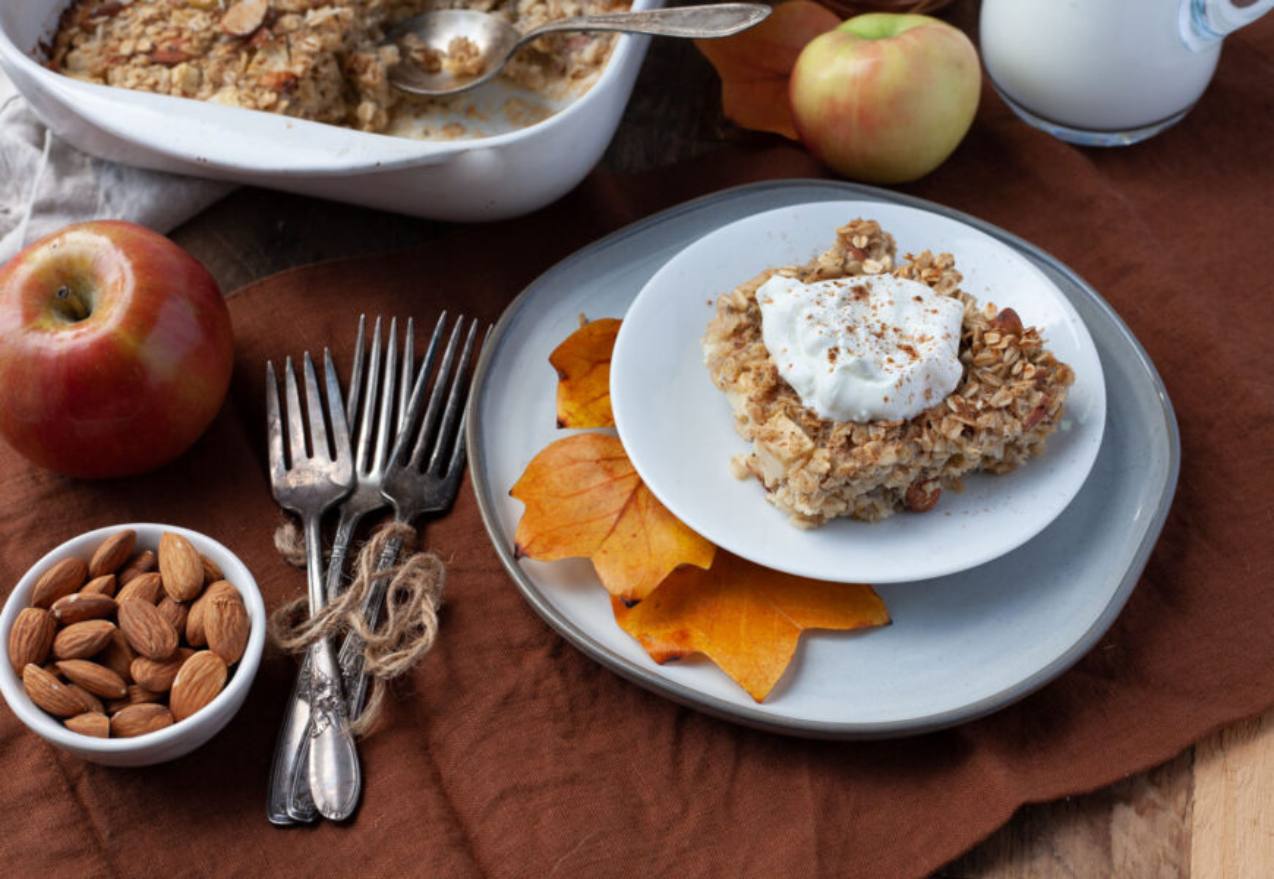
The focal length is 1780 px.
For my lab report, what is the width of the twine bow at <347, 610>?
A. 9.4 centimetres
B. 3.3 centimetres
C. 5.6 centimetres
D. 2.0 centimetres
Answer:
C
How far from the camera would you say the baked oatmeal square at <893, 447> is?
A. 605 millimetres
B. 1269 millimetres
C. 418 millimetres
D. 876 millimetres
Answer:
A
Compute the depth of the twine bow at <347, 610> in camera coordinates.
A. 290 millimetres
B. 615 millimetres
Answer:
B
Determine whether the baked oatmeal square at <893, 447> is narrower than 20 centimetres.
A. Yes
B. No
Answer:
A
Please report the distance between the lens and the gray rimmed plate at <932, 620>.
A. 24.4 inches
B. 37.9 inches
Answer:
A
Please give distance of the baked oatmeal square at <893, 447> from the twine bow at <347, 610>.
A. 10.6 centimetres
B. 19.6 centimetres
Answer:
B
